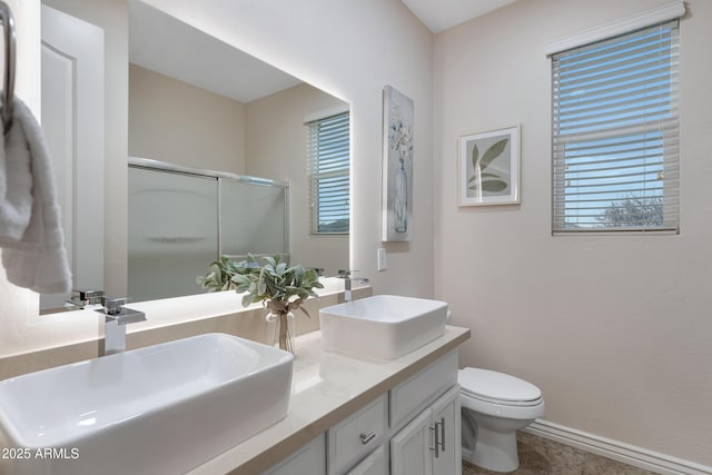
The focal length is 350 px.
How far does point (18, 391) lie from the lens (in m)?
0.64

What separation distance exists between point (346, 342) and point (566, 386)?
1.54 metres

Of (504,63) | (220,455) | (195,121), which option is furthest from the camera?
(504,63)

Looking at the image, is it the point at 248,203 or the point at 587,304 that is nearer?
the point at 248,203

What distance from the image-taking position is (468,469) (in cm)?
180

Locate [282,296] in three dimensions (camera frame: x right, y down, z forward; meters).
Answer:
(-0.24, 0.19, 1.15)

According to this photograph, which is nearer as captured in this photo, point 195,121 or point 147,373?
point 147,373

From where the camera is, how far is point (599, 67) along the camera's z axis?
1.92m

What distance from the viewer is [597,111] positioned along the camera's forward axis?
1.92m

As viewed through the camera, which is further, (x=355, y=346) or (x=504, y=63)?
(x=504, y=63)

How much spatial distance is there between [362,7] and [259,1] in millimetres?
699

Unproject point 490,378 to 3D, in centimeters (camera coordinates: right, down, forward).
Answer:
(74, 78, 192)

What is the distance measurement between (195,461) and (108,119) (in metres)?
0.87

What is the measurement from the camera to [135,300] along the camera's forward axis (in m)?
1.00

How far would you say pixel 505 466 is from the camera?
5.82ft

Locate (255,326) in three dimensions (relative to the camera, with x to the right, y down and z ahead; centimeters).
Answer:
(-35, 31, 123)

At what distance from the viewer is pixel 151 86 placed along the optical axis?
104cm

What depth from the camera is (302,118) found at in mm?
1510

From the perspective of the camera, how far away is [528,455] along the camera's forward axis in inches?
75.1

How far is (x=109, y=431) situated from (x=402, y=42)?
7.37 ft

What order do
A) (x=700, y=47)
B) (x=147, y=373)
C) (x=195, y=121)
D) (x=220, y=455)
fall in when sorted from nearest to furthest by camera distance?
(x=220, y=455)
(x=147, y=373)
(x=195, y=121)
(x=700, y=47)

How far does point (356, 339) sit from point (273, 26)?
1.21 m

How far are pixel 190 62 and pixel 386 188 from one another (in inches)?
43.0
